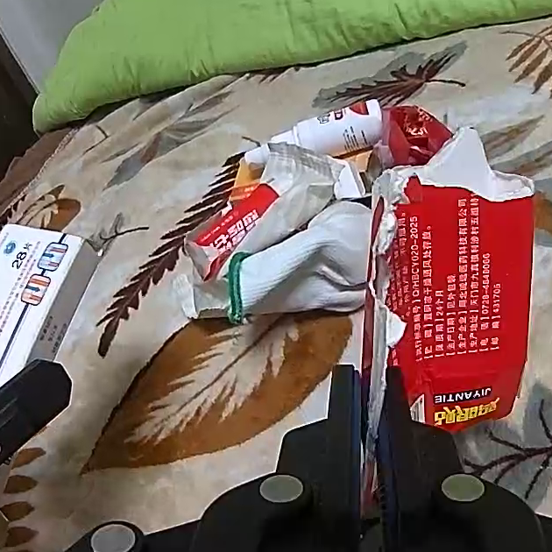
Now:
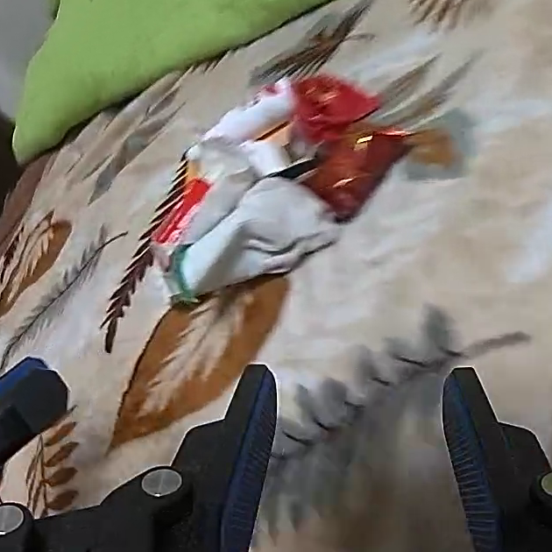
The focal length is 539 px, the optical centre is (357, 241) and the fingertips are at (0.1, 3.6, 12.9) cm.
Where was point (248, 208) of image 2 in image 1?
[329, 229]
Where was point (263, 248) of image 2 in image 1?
[332, 278]
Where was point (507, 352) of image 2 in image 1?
out of view
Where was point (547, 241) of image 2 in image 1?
out of view
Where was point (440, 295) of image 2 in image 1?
[548, 375]
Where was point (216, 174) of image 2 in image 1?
[287, 183]
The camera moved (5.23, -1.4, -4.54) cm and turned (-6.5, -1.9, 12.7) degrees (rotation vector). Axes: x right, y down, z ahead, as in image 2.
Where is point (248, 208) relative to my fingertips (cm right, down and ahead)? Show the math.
Match in image 1: (329, 229)
Lens distortion: small
Without the rotation = (329, 229) rotated by (6.5, 1.9, -12.7) degrees = (338, 173)
Parallax in x = 338 - 248 = 90 px
Pixels from centre = 338 - 357 = -19 px
Depth = (focal length · move right - pixels from centre · move ahead) / parallax = (539 · 5.23 - (-19) · (-4.54)) / 90 = (2818.97 - 86.26) / 90 = 2732.71 / 90 = 30.4 cm
Right of the camera = (x - centre x) · depth / focal length = (248 - 357) · 30.4 / 539 = -6.1 cm
Down from the camera = (y - centre y) · depth / focal length = (208 - 241) · 30.4 / 539 = -1.9 cm
Offset = (right, down, depth) - fingertips = (-6.1, -1.9, 30.4) - (0.1, 3.6, 12.9) = (-6.2, -5.5, 17.5) cm
Would the fingertips close on that exact spot? no
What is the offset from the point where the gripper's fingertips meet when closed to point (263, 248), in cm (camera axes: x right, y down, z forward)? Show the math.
Match in image 1: (332, 278)
Lens distortion: small
Without the rotation = (332, 278) rotated by (6.5, 1.9, -12.7) degrees = (352, 220)
Parallax in x = 352 - 263 = 89 px
Pixels from centre = 352 - 357 = -5 px
Depth = (focal length · move right - pixels from centre · move ahead) / parallax = (539 · 5.23 - (-5) · (-4.54)) / 89 = (2818.97 - 22.7) / 89 = 2796.27 / 89 = 31.4 cm
Right of the camera = (x - centre x) · depth / focal length = (263 - 357) · 31.4 / 539 = -5.5 cm
Down from the camera = (y - centre y) · depth / focal length = (248 - 241) · 31.4 / 539 = 0.4 cm
Offset = (right, down, depth) - fingertips = (-5.5, 0.4, 31.4) - (0.1, 3.6, 12.9) = (-5.6, -3.2, 18.5) cm
Would the fingertips close on that exact spot? no
